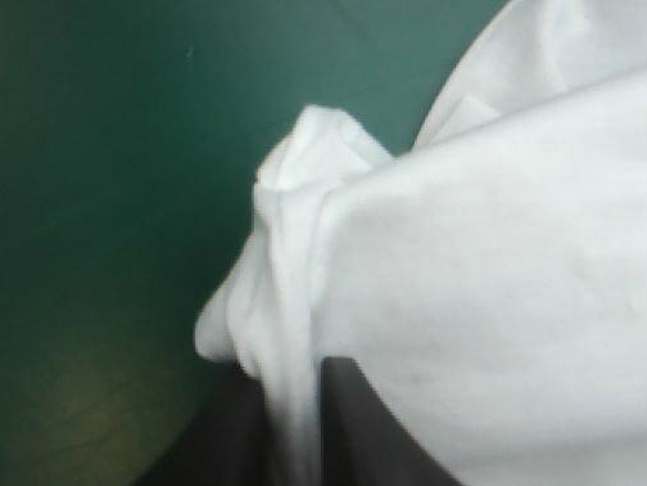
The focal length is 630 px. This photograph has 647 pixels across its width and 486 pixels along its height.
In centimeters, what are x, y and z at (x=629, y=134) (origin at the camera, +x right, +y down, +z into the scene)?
(7.2, -2.6, 15.4)

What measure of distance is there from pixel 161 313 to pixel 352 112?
0.071 meters

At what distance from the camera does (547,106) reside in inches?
6.14

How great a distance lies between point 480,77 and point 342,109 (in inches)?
1.40

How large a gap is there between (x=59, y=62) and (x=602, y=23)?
0.137m

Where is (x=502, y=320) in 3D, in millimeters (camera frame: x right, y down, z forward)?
(41, 18, 150)

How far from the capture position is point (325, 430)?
4.19 inches

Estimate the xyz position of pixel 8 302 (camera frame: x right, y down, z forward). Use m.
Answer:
(-0.083, 0.016, 0.164)

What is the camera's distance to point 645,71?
6.10 inches

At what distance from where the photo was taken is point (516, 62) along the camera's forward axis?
16.1 centimetres

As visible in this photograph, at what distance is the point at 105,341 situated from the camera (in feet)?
0.538

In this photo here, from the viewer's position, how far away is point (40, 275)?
6.45 inches

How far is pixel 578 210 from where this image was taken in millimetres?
154

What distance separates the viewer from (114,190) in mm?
163

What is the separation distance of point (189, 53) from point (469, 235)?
0.085 meters

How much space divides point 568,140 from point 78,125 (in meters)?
0.122

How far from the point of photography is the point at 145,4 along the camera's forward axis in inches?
6.42

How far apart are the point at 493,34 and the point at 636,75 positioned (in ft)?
0.112
